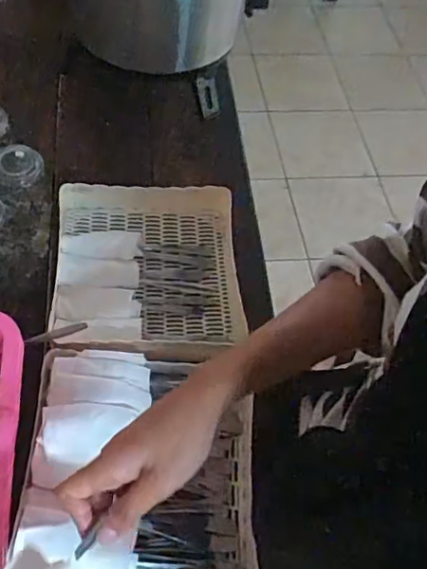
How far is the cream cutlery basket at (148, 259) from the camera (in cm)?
64.9
